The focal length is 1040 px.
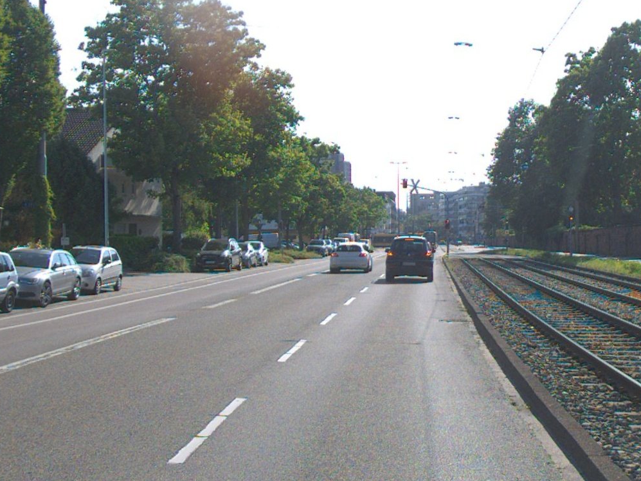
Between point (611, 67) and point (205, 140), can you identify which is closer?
point (205, 140)

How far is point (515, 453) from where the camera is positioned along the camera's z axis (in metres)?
7.67

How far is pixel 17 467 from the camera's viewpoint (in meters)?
7.22

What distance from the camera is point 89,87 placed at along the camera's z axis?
59.3m

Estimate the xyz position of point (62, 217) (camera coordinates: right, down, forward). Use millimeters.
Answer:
(-12331, -1041, 51016)

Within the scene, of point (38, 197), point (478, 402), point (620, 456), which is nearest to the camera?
point (620, 456)

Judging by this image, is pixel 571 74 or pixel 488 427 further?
pixel 571 74

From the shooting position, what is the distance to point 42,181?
41.9m

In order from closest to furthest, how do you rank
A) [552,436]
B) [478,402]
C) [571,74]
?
[552,436] → [478,402] → [571,74]

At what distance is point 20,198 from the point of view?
169 feet

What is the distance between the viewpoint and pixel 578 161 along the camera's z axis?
254ft

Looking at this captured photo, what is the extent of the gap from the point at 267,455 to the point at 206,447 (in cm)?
55

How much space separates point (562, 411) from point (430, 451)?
5.58ft

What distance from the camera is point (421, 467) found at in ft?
23.4

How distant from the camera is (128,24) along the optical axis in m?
56.1

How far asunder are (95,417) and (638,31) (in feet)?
239

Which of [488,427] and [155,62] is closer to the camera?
[488,427]

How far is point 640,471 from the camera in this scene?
6.61m

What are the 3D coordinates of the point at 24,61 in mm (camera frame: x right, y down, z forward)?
(-11016, -6379, 39863)

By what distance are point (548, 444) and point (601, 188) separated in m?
71.1

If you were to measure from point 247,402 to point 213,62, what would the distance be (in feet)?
162

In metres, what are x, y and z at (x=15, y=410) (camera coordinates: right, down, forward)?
(-2.74, 1.46, 9.61)

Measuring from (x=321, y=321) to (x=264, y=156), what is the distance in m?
48.8
